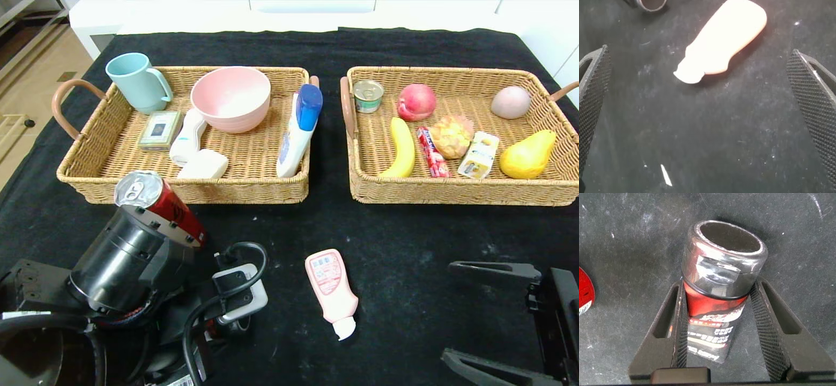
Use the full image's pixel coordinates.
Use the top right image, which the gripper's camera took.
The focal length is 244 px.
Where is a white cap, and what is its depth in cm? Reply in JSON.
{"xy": [689, 72], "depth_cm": 26.1}
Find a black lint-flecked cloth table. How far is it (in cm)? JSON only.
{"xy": [743, 149], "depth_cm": 22.0}
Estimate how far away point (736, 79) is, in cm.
25.9
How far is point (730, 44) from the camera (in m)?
0.260
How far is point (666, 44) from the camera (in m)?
0.321
